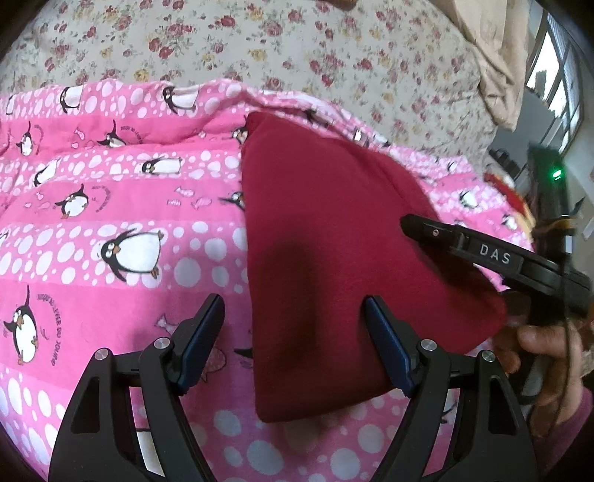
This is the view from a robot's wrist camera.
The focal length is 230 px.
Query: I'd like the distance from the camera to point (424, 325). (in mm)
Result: I'd say 123 mm.
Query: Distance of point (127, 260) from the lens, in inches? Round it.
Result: About 5 in.
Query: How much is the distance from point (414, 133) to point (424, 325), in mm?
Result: I'd say 439 mm.
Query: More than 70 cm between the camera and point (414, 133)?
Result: no
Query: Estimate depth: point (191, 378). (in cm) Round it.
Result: Maybe 7 cm.
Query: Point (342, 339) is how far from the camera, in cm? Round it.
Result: The camera is 10 cm from point (342, 339).
